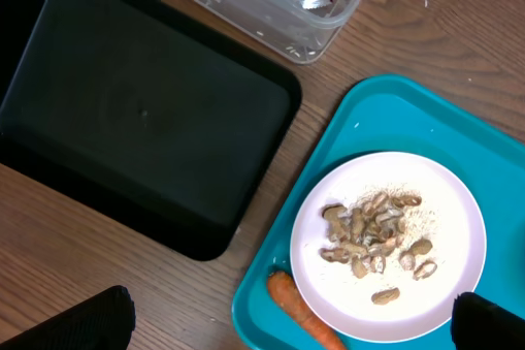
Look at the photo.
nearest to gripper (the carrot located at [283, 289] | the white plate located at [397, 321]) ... the carrot
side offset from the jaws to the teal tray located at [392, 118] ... right: 9.5 cm
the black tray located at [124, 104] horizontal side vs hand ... left
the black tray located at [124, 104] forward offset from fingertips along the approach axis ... 25.1 cm
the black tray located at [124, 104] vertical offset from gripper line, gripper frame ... up: 0.2 cm
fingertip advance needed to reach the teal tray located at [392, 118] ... 24.7 cm
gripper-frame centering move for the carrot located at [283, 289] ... left: 1.0 cm; down: 15.2 cm
